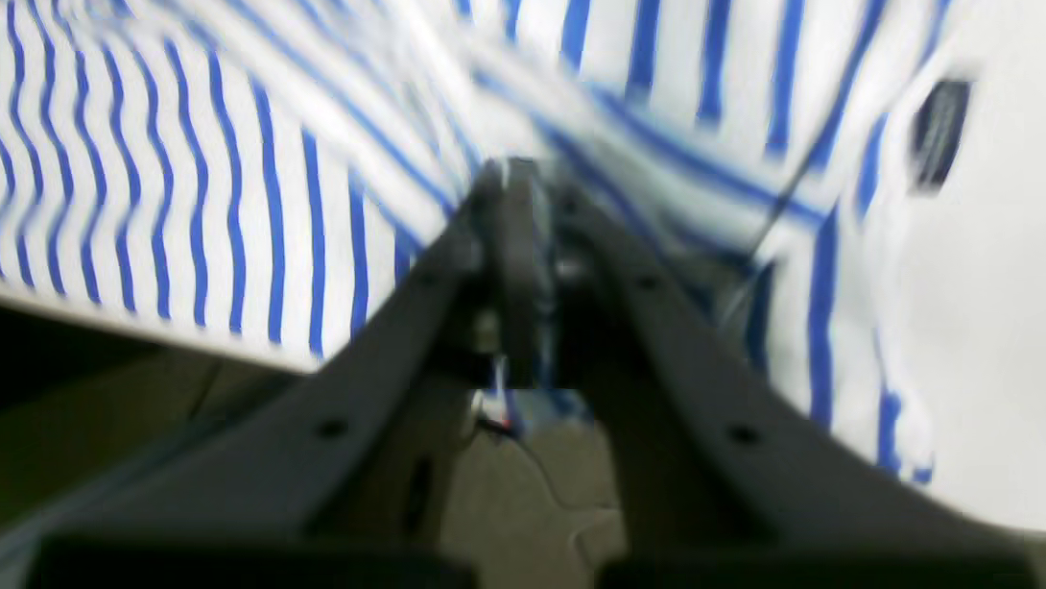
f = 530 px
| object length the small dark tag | 1.2 inches. |
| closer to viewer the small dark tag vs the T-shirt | The small dark tag. |
